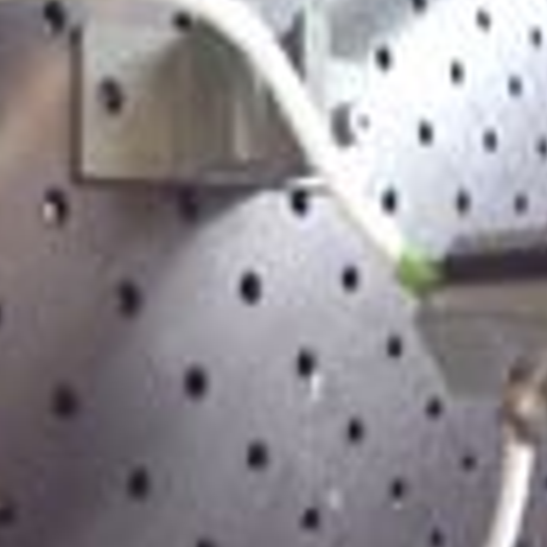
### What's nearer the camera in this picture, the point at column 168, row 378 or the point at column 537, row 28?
point at column 168, row 378

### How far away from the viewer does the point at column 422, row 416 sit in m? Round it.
0.22

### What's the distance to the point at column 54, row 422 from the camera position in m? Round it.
0.15

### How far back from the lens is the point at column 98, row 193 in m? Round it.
0.16

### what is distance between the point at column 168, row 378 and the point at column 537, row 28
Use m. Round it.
0.19

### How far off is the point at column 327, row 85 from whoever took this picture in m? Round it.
0.15

